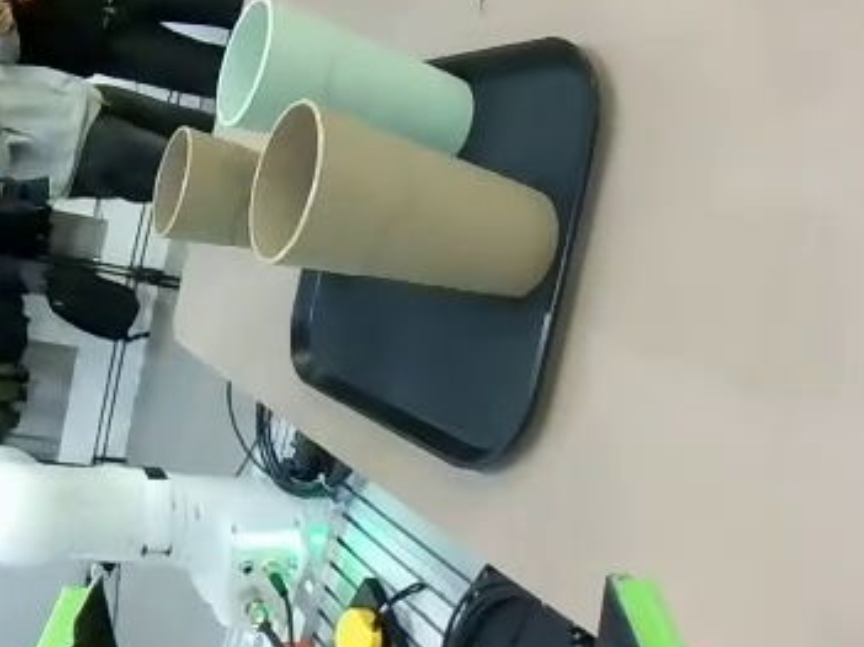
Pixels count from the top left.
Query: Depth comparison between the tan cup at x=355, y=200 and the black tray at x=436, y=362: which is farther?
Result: The black tray.
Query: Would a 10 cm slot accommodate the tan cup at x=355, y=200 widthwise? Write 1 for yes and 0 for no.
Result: 1
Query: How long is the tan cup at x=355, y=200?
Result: About 17.3 cm.
